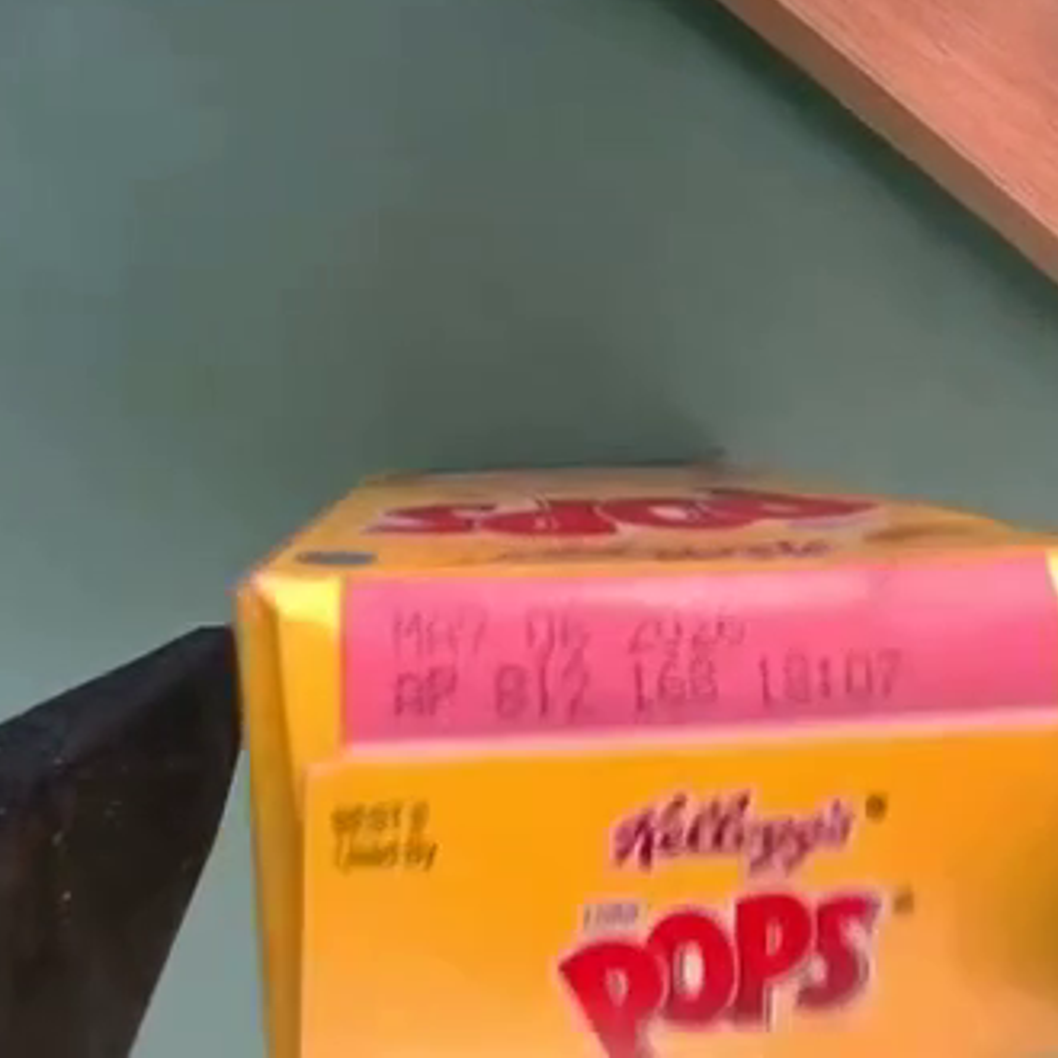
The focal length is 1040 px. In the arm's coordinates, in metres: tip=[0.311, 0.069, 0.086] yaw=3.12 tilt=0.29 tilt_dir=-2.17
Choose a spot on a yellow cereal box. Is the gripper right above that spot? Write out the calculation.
Yellow cereal box: pixel (684, 710)
Spot straight below the gripper: (637, 672)
Error right in the image ~ -0.005 m (as if seen from straight overhead; perspective puts the point's pixel right of the landing spot)
Error up in the image ~ 0.008 m (as if seen from straight overhead; perspective puts the point's pixel below the landing spot)
Image right, in the arm's axes = (cos(yaw), sin(yaw)) = (cos(3.12), sin(3.12)) = (-1.000, 0.022)
Image up, in the arm's axes = (-sin(yaw), cos(yaw)) = (-0.022, -1.000)
Move = error right * image right + error up * image up = -0.005 * (-1.000, 0.022) + 0.008 * (-0.022, -1.000) = (0.005, -0.008) m
Target = tip + move = (0.311, 0.069) + (0.005, -0.008) = (0.316, 0.061) m
Length of the move = sqrt(0.005**2 + (-0.008)**2) = 0.009 m
Lined up (within 0.02 m)? 0.009 < 0.02, so yes
